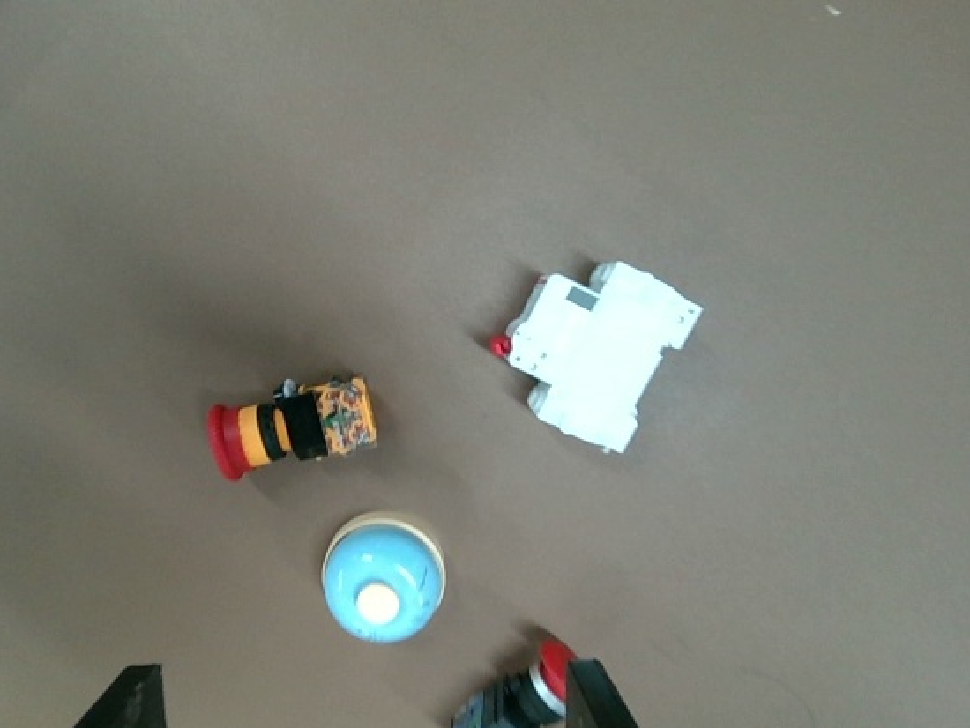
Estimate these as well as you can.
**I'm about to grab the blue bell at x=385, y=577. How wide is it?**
62 millimeters

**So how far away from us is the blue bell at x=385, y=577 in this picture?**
323 millimeters

